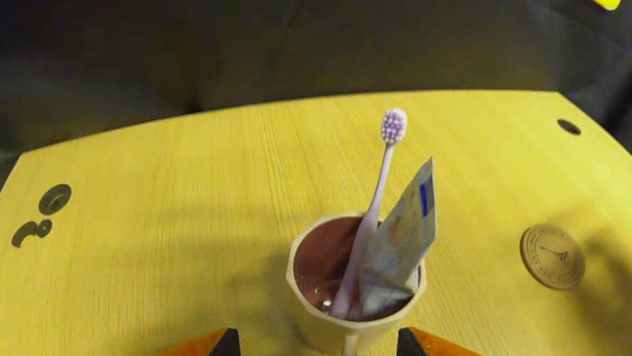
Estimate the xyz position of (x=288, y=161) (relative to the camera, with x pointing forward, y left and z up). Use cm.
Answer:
(36.5, 3.1, 2.2)

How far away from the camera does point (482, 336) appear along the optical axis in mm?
205

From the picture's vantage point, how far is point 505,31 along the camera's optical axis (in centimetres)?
38.0

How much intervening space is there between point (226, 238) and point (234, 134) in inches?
6.90

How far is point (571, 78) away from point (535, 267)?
58.7 cm

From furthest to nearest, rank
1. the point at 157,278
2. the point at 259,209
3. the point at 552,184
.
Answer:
the point at 552,184
the point at 259,209
the point at 157,278

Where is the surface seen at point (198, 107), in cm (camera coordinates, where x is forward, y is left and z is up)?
(40.3, 15.9, 10.9)

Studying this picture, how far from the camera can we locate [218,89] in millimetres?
383

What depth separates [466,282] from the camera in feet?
0.809

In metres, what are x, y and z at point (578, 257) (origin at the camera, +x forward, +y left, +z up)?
(0.262, -0.301, -0.097)

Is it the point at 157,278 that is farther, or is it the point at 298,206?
the point at 298,206

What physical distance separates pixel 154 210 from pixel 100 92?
0.617ft

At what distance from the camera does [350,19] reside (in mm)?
327

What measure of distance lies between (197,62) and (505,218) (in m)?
0.403

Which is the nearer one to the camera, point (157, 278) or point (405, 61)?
point (157, 278)

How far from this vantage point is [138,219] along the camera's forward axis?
0.289m

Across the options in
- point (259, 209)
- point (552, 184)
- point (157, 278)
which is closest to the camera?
point (157, 278)

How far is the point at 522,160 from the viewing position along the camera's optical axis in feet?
1.280

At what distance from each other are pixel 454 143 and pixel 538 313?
0.897ft

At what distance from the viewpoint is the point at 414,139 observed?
0.408 metres

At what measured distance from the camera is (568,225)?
0.299m

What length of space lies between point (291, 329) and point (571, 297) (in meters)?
0.281
